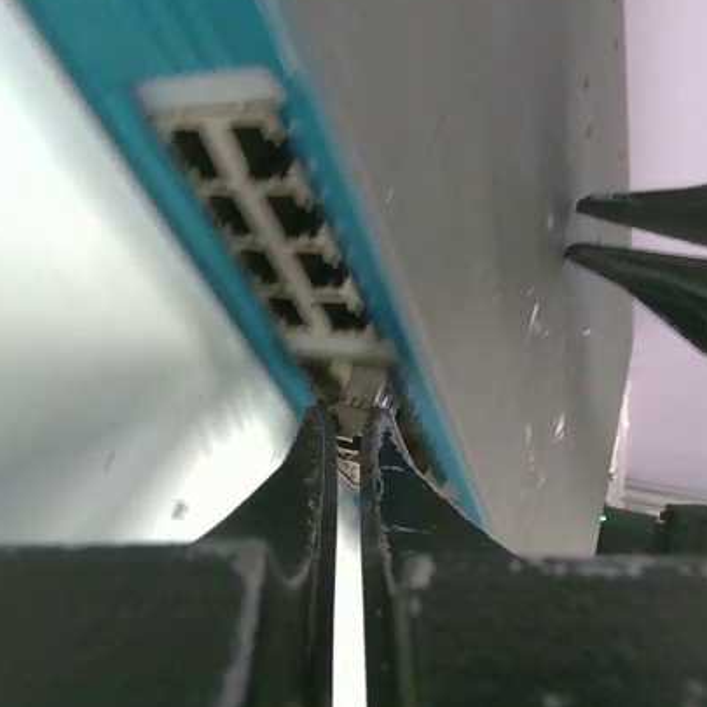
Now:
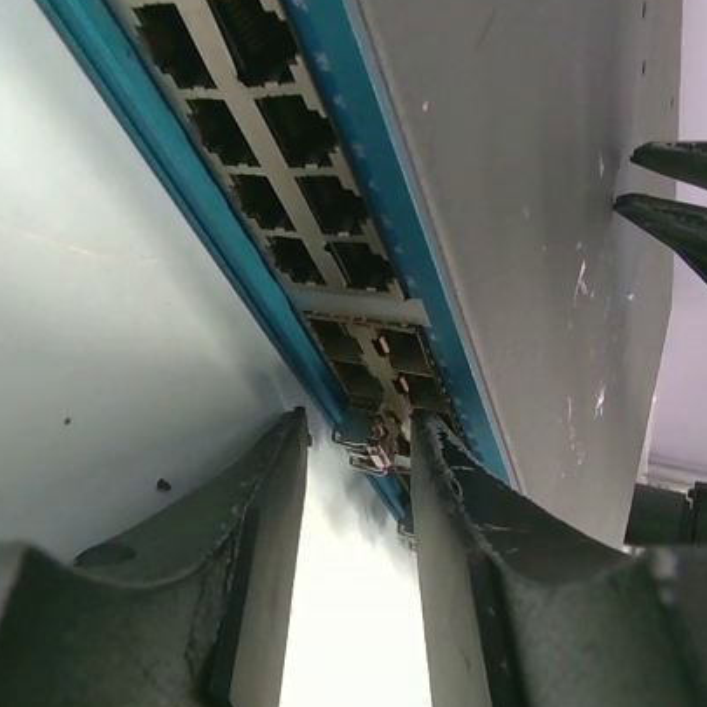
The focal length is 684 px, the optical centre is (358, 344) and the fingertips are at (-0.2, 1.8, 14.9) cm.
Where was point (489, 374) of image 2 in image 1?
[451, 403]
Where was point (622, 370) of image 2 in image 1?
[581, 400]
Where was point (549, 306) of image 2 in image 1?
[505, 345]
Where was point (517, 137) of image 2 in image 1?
[466, 204]
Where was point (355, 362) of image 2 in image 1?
[339, 395]
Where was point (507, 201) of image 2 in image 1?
[462, 260]
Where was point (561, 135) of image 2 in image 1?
[506, 197]
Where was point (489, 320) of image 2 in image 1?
[450, 357]
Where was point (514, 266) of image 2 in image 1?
[470, 311]
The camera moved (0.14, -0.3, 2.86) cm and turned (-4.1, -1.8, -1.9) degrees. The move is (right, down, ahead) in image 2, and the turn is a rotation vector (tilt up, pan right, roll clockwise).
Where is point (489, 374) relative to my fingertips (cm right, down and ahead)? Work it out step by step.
Same point in image 1: (451, 403)
Lens distortion: small, but the parallax is too slight for a reliable depth
Depth by eye ≈ 13.6 cm
Right of the camera = (x − centre x) × depth ÷ focal length = (489 − 358) × 13.6 ÷ 684 = 2.6 cm
Down from the camera = (y − centre y) × depth ÷ focal length = (374 − 344) × 13.6 ÷ 684 = 0.6 cm
Offset = (right, down, depth) − fingertips = (2.6, 0.6, 13.6) − (-0.2, 1.8, 14.9) = (2.8, -1.2, -1.3) cm
Would closing now pinch that exact spot? maybe
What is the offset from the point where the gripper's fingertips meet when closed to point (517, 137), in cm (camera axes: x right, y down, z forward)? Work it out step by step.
Same point in image 1: (466, 204)
Lens distortion: small
With the camera's turn undone = (466, 204) rotated by (4.1, 1.8, 1.9) degrees = (496, 155)
Shift in x = 496 − 517 = -21 px
Pixels from centre = 496 − 358 = 138 px
Depth = (focal length × move right − pixels from centre × move ahead) ÷ shift = (684 × 0.14 − 138 × 2.86) ÷ (-21) = (95.76 − 394.68) ÷ (-21) = -298.92 ÷ (-21) = 14.2 cm
Right of the camera = (x − centre x) × depth ÷ focal length = (517 − 358) × 14.2 ÷ 684 = 3.3 cm
Down from the camera = (y − centre y) × depth ÷ focal length = (137 − 344) × 14.2 ÷ 684 = -4.3 cm
Offset = (right, down, depth) − fingertips = (3.3, -4.3, 14.2) − (-0.2, 1.8, 14.9) = (3.5, -6.1, -0.7) cm
Would closing now pinch that exact spot? no
